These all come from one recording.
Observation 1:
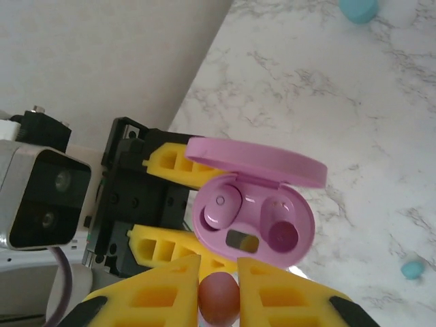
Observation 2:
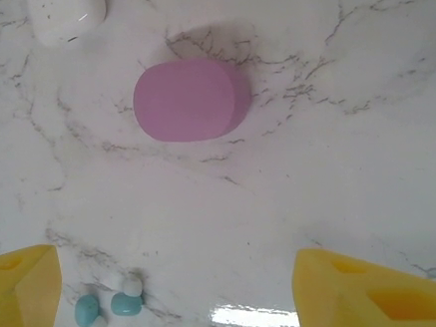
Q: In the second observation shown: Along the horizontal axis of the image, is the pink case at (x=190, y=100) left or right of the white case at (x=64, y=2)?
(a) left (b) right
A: b
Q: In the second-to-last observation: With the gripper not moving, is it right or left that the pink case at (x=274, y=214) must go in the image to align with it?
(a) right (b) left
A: b
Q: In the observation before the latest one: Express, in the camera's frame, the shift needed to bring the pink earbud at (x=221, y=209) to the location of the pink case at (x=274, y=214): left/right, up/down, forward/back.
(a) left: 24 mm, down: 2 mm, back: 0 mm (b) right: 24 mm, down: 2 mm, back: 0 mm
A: b
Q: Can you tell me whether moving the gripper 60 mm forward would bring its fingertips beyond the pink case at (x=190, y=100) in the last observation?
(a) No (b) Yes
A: a
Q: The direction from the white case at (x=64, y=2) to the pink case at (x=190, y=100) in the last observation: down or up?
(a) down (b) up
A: a
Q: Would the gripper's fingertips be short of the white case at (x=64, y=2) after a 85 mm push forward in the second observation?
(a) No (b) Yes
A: b
